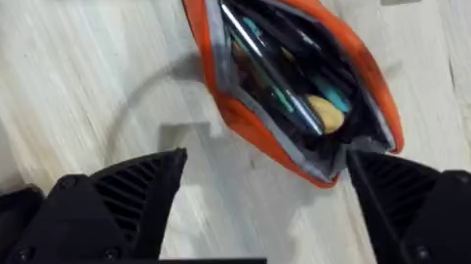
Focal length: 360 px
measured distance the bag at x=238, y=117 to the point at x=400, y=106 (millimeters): 171
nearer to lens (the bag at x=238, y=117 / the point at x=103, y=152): bag at x=238, y=117
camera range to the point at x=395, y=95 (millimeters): 334
